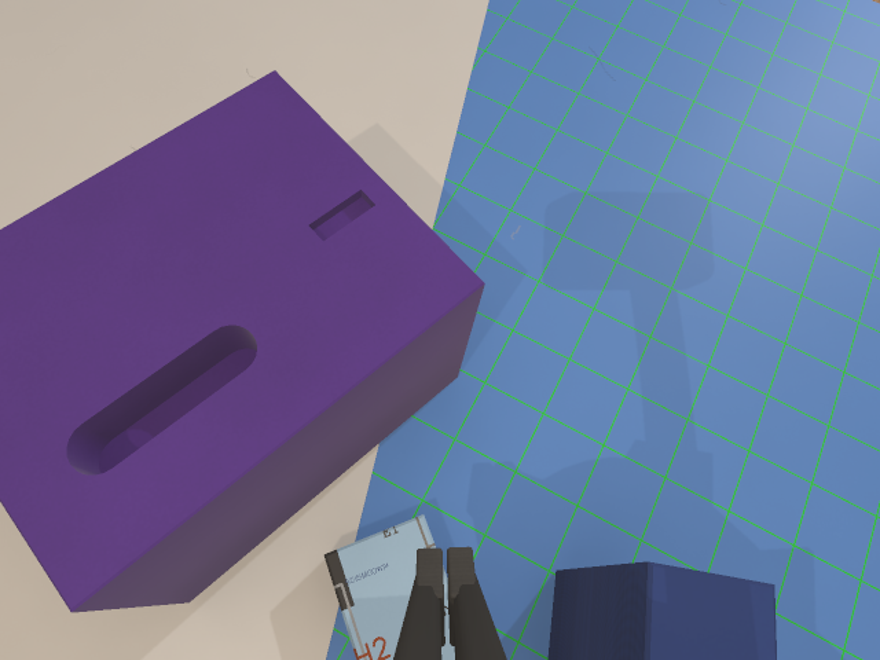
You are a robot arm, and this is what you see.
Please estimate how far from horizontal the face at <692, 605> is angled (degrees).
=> Approx. 0°.
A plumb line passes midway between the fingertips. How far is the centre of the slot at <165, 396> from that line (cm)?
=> Approx. 7 cm.
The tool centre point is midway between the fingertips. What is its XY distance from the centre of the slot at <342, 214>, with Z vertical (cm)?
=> Approx. 9 cm.
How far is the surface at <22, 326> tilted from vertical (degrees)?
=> Approx. 90°.
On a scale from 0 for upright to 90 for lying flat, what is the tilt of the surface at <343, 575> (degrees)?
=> Approx. 90°.
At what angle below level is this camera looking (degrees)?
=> Approx. 68°.
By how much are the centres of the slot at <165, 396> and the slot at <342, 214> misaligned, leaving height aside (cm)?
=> Approx. 6 cm.
